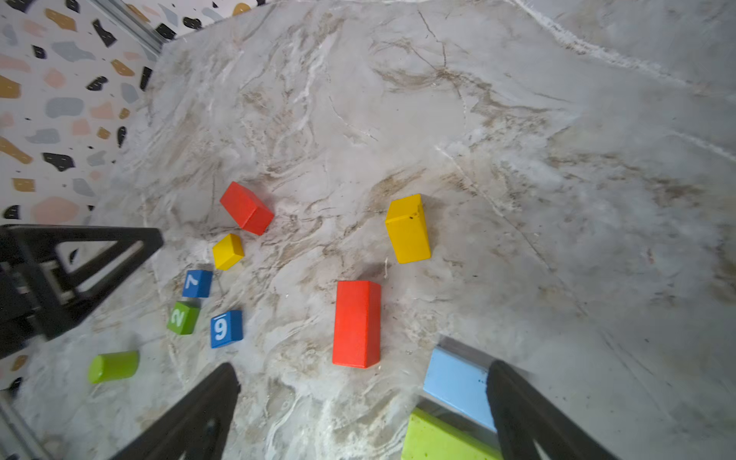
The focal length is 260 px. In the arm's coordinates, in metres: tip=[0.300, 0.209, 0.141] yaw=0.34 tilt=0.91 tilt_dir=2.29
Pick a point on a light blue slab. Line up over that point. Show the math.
Light blue slab: at (456, 379)
Spot straight below the gripper: (430, 351)
Offset right in the picture ~ 0.018 m
Offset up in the picture ~ -0.016 m
Picture right, in the arm's axes = (cos(yaw), sin(yaw)) = (cos(0.34), sin(0.34)) = (0.943, 0.333)
Picture up, in the arm's axes = (-sin(yaw), cos(yaw)) = (-0.333, 0.943)
Move = offset right * picture right + offset up * picture up = 0.018 * (0.943, 0.333) + (-0.016) * (-0.333, 0.943) = (0.022, -0.009) m
Goal = tip + move = (0.300, 0.209) + (0.022, -0.009) = (0.322, 0.200) m
Distance to move = sqrt(0.022**2 + (-0.009)**2) = 0.024 m
Already lined up (within 0.02 m)? 0.024 >= 0.02, so no
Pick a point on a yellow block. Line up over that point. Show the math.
Yellow block: at (404, 217)
Spot straight below the gripper: (430, 351)
Offset right in the picture ~ -0.005 m
Offset up in the picture ~ 0.094 m
Picture right, in the arm's axes = (cos(yaw), sin(yaw)) = (cos(0.34), sin(0.34)) = (0.943, 0.333)
Picture up, in the arm's axes = (-sin(yaw), cos(yaw)) = (-0.333, 0.943)
Move = offset right * picture right + offset up * picture up = -0.005 * (0.943, 0.333) + 0.094 * (-0.333, 0.943) = (-0.036, 0.087) m
Goal = tip + move = (0.300, 0.209) + (-0.036, 0.087) = (0.264, 0.296) m
Distance to move = sqrt((-0.036)**2 + 0.087**2) = 0.094 m
Already lined up (within 0.02 m)? 0.094 >= 0.02, so no
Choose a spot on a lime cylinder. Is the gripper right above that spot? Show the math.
Lime cylinder: at (113, 366)
Spot straight below the gripper: (430, 351)
Offset right in the picture ~ -0.376 m
Offset up in the picture ~ -0.022 m
Picture right, in the arm's axes = (cos(yaw), sin(yaw)) = (cos(0.34), sin(0.34)) = (0.943, 0.333)
Picture up, in the arm's axes = (-sin(yaw), cos(yaw)) = (-0.333, 0.943)
Move = offset right * picture right + offset up * picture up = -0.376 * (0.943, 0.333) + (-0.022) * (-0.333, 0.943) = (-0.347, -0.146) m
Goal = tip + move = (0.300, 0.209) + (-0.347, -0.146) = (-0.047, 0.063) m
Distance to move = sqrt((-0.347)**2 + (-0.146)**2) = 0.376 m
Lined up (within 0.02 m)? 0.376 >= 0.02, so no
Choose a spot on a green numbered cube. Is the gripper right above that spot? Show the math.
Green numbered cube: at (185, 313)
Spot straight below the gripper: (430, 351)
Offset right in the picture ~ -0.278 m
Offset up in the picture ~ 0.034 m
Picture right, in the arm's axes = (cos(yaw), sin(yaw)) = (cos(0.34), sin(0.34)) = (0.943, 0.333)
Picture up, in the arm's axes = (-sin(yaw), cos(yaw)) = (-0.333, 0.943)
Move = offset right * picture right + offset up * picture up = -0.278 * (0.943, 0.333) + 0.034 * (-0.333, 0.943) = (-0.273, -0.061) m
Goal = tip + move = (0.300, 0.209) + (-0.273, -0.061) = (0.027, 0.148) m
Distance to move = sqrt((-0.273)**2 + (-0.061)**2) = 0.280 m
Lined up (within 0.02 m)? 0.280 >= 0.02, so no
